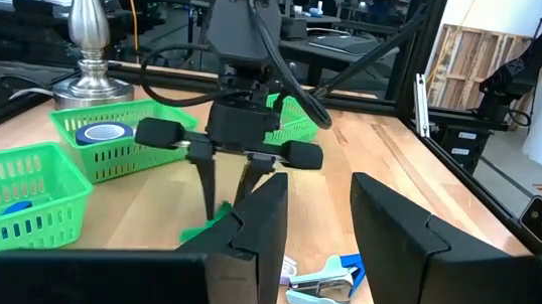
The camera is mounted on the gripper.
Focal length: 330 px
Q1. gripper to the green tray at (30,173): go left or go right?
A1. It's left for the green tray at (30,173).

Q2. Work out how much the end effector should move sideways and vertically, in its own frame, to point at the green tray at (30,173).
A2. Move 277 mm left and 101 mm down.

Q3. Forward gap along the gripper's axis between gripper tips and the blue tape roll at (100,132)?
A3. That'd be 283 mm.

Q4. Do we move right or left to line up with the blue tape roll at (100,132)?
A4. That's left.

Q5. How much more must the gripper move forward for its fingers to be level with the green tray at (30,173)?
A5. It's 201 mm.

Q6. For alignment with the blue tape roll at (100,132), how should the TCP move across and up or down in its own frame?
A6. Go 246 mm left and 86 mm down.

